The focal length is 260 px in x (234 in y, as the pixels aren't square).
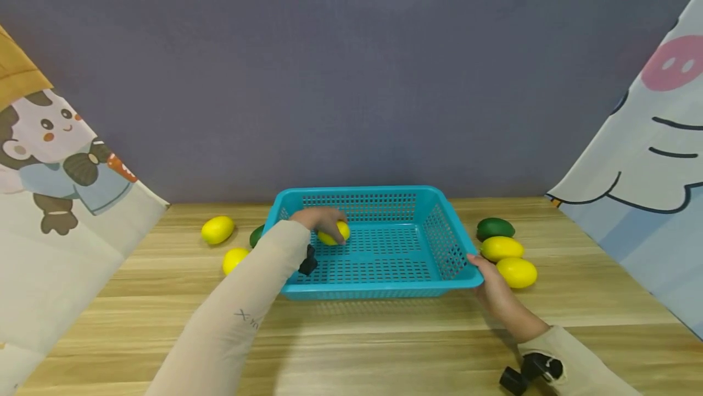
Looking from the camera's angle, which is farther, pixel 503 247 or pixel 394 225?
pixel 394 225

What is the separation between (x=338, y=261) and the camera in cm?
52.0

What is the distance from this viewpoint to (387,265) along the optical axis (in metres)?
0.511

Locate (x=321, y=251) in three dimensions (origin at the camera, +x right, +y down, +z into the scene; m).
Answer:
(-0.057, 0.125, 0.539)

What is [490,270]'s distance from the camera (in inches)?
14.64

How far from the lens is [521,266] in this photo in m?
0.456

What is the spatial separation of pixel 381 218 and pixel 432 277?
0.177m

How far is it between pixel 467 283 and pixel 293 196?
36.6 cm

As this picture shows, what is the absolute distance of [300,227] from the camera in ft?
1.277

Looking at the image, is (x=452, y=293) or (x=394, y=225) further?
(x=394, y=225)

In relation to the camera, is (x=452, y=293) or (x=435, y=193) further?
(x=435, y=193)

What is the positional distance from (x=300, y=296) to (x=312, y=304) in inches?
1.41

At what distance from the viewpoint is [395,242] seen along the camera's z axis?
22.02 inches

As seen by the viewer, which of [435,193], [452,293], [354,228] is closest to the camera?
[452,293]

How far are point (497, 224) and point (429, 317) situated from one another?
0.876 ft

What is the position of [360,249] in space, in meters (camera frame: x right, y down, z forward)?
(0.024, 0.121, 0.545)

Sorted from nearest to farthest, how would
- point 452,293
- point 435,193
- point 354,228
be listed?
point 452,293, point 435,193, point 354,228

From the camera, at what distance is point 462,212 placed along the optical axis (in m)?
0.664

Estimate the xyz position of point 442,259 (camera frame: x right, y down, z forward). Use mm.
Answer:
(176, 128, 484)

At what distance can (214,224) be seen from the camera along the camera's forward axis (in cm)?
54.0

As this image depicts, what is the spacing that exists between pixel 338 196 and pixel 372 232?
0.122 m

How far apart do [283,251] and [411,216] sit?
0.336 m

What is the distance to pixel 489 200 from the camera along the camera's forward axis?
2.344 feet
